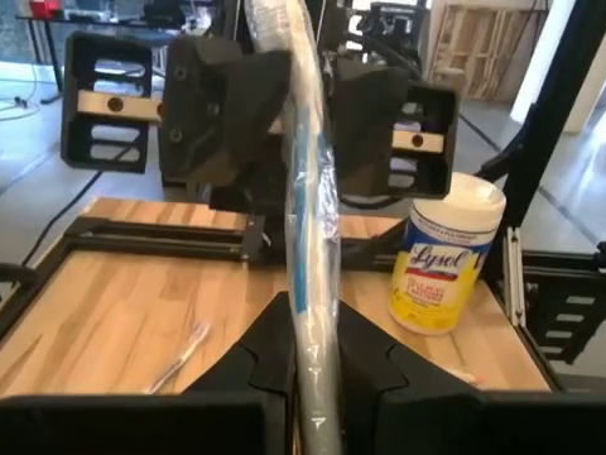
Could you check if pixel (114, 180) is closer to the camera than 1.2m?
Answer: No
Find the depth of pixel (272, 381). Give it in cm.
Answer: Depth: 6.1cm.
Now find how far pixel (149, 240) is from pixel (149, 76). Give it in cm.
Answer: About 57.6cm apart.
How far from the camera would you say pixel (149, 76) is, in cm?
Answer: Roughly 18.1cm from the viewpoint.
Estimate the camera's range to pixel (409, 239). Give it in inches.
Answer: About 22.1in from the camera.
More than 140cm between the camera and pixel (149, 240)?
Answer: No
